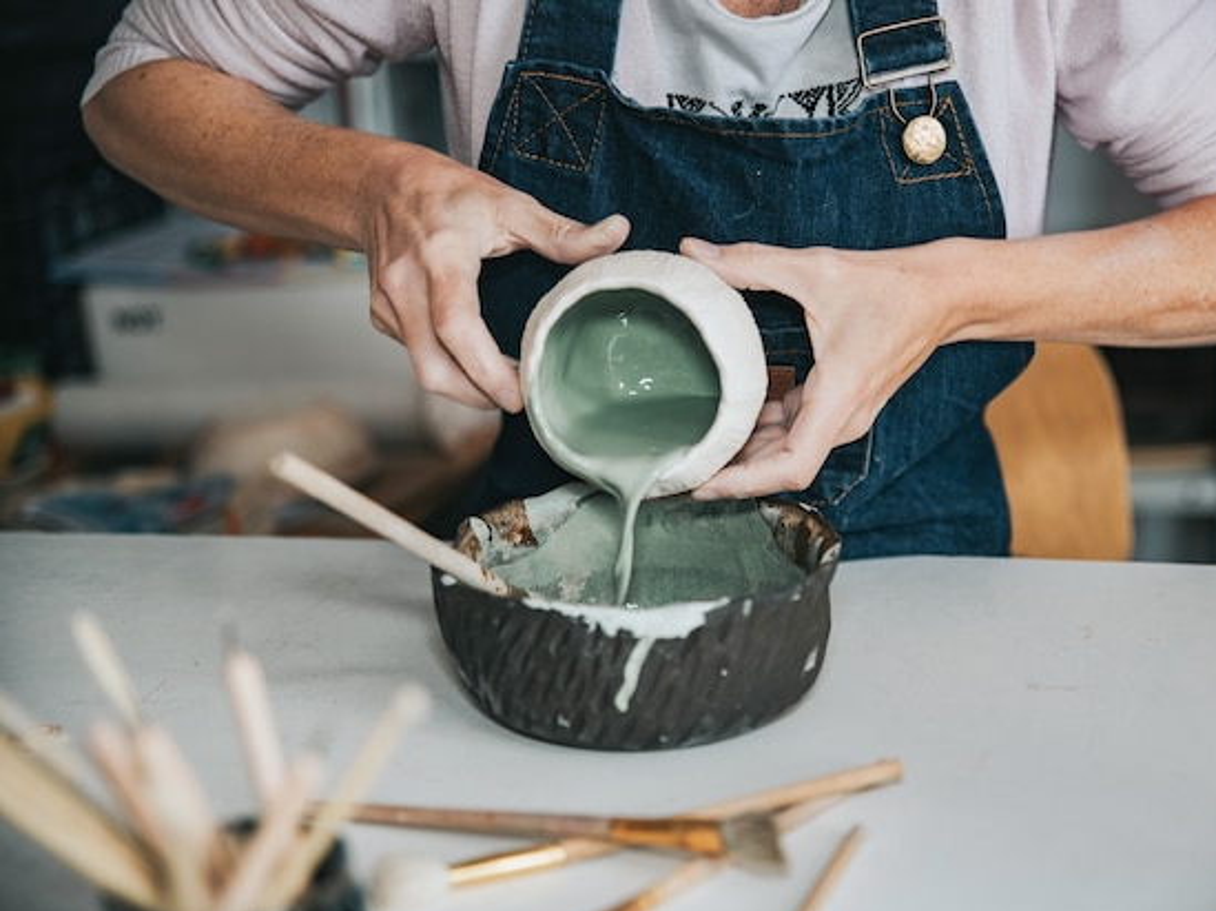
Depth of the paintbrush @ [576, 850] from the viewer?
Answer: 97 centimetres
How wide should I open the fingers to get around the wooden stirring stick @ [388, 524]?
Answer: 1 centimetre
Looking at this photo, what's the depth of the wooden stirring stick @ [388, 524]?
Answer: 103 centimetres
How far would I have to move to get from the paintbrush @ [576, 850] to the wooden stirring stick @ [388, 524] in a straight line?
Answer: 16 centimetres
